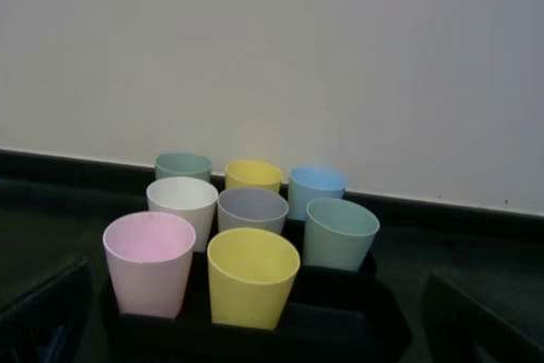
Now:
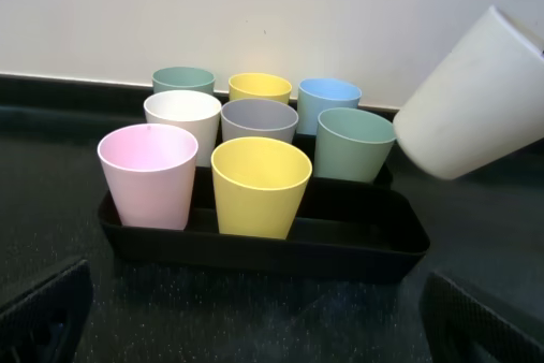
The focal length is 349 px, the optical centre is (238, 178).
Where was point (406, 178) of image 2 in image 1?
[390, 261]
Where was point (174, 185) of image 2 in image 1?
[172, 275]
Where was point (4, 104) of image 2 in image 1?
[14, 179]
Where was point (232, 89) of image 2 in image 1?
[228, 176]
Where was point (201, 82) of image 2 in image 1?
[199, 168]
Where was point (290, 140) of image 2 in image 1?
[280, 230]
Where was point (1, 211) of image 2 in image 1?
[2, 289]
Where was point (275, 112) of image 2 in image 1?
[267, 203]
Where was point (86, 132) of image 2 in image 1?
[89, 208]
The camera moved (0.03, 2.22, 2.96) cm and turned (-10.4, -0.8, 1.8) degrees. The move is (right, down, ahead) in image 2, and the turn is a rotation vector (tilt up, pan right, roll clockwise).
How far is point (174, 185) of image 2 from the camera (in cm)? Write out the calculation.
Match in image 1: (172, 275)
Lens distortion: small
Without the rotation = (172, 275) rotated by (10.4, 0.8, -1.8) degrees = (181, 211)
Disparity in y = 211 − 185 = 26 px
Pixels from centre = 211 − 178 = 33 px
Depth = (focal length × move down − pixels from centre × move ahead) / disparity = (349 × 2.22 − 33 × 2.96) / 26 = (774.78 − 97.68) / 26 = 677.1 / 26 = 26.0 cm
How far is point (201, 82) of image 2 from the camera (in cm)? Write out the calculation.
Match in image 1: (199, 168)
Lens distortion: small
Without the rotation = (199, 168) rotated by (10.4, 0.8, -1.8) degrees = (202, 105)
Disparity in y = 105 − 82 = 23 px
Pixels from centre = 105 − 178 = -73 px
Depth = (focal length × move down − pixels from centre × move ahead) / disparity = (349 × 2.22 − (-73) × 2.96) / 23 = (774.78 − (-216.08)) / 23 = 990.86 / 23 = 43.1 cm
